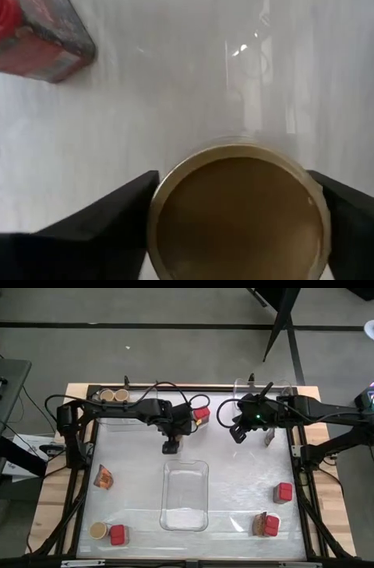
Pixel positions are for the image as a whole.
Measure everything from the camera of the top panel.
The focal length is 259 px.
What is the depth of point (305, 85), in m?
0.185
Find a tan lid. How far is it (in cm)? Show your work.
Pixel: (237, 212)
Edge pixels: (149, 210), (329, 210)
Apparent span = 329 - 149 = 180 px
Real span ≈ 5.7 cm
Depth = focal length * real span / apparent span = 259 * 5.7 / 180 = 8.2 cm
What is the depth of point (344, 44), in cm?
18.1
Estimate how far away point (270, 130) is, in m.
0.189
